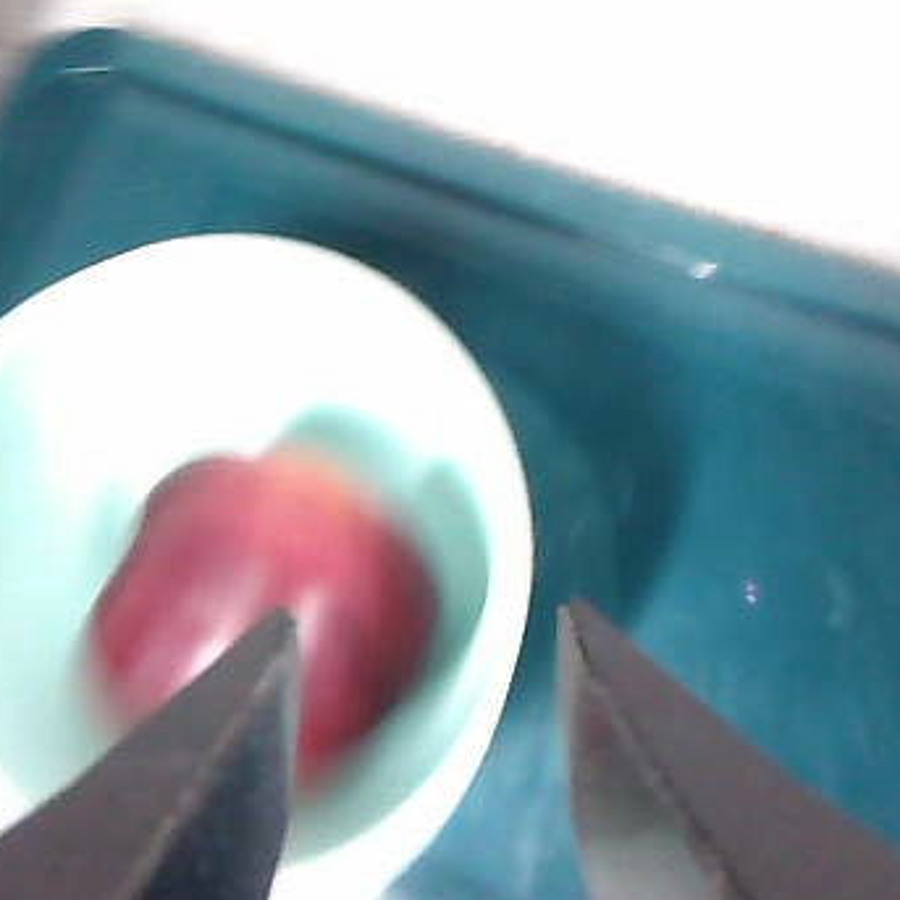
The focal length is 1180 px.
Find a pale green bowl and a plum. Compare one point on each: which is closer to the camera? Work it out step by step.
Pale green bowl: at (187, 347), depth ≈ 25.3 cm
Plum: at (240, 539), depth ≈ 21.8 cm
Comparison: 21.8 < 25.3
Closer: plum
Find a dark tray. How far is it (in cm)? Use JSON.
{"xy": [840, 484], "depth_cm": 24.1}
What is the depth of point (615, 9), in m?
0.272
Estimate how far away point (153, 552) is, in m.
0.227
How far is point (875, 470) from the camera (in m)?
0.239
